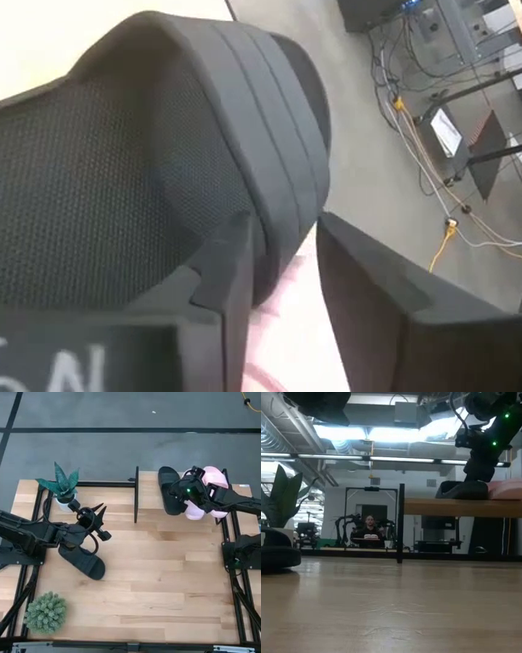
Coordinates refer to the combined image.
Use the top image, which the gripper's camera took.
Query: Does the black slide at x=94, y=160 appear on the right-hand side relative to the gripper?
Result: nope
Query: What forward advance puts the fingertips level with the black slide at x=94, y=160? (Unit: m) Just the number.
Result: 0.014
